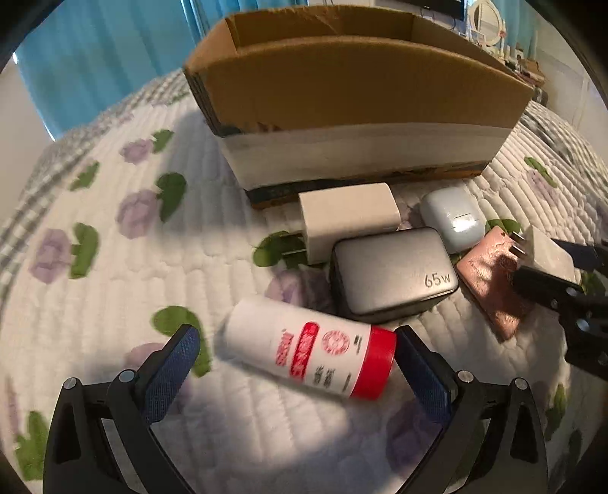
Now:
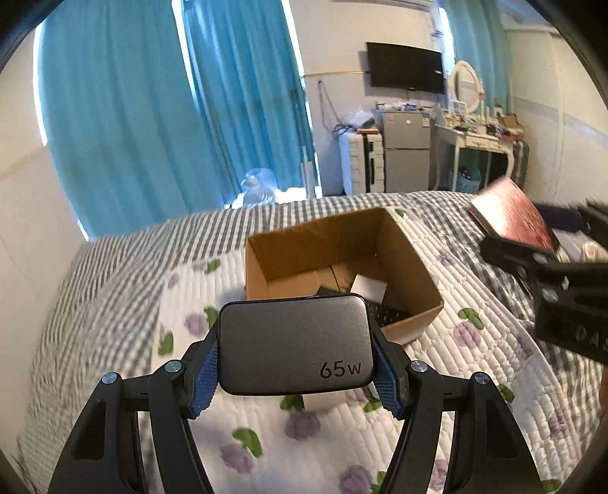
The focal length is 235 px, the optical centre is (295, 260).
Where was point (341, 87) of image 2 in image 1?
out of view
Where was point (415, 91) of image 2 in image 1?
[431, 10]
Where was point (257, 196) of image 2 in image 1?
hidden
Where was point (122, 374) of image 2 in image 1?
[9, 217]
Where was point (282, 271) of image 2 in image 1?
hidden
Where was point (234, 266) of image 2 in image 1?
hidden
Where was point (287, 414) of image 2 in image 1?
[268, 274]
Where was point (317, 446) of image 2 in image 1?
hidden
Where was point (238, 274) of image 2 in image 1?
hidden
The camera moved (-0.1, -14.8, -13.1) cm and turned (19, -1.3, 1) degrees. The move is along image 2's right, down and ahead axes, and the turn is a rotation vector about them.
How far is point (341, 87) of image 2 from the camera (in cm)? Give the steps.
In image 1: out of view, so can't triangulate
Estimated depth ≈ 153.1 cm
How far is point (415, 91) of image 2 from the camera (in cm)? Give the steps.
In image 1: (431, 10)
Lens distortion: too large to triangulate
Estimated depth ≈ 142.3 cm
